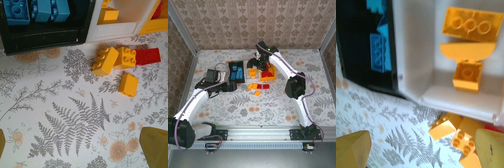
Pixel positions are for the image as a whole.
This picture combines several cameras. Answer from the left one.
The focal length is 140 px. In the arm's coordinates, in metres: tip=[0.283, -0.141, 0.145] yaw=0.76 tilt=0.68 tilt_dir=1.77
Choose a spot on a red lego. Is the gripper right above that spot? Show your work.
Red lego: at (148, 56)
Spot straight below the gripper: (38, 115)
Gap right in the image ≈ 0.221 m
Gap up in the image ≈ 0.111 m
Image right, in the arm's axes = (cos(yaw), sin(yaw)) = (cos(0.76), sin(0.76)) = (0.725, 0.689)
Image up, in the arm's axes = (-sin(yaw), cos(yaw)) = (-0.689, 0.725)
Move = gap right × image right + gap up × image up = 0.221 × (0.725, 0.689) + 0.111 × (-0.689, 0.725) = (0.084, 0.233) m
Target = tip + move = (0.283, -0.141) + (0.084, 0.233) = (0.367, 0.092) m
Length of the move = √(0.084² + 0.233²) = 0.248 m
Lined up (within 0.02 m)? 0.248 ≥ 0.02, so no
